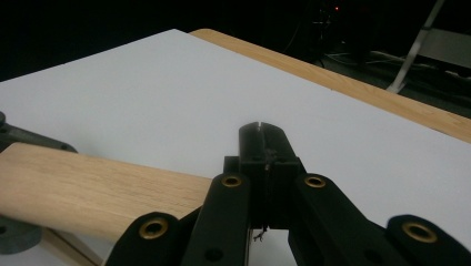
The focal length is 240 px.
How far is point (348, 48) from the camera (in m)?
1.826
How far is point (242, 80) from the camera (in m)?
0.401
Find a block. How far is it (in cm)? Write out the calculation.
Pixel: (83, 187)
Opposite edges: (93, 233), (107, 159)
Apparent size = √((107 − 93)² + (233 − 159)²) = 75 px
True size ≈ 3.3 cm
Depth = focal length × true size ÷ apparent size = 240 × 3.3 ÷ 75 = 10.6 cm
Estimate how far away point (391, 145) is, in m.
0.289
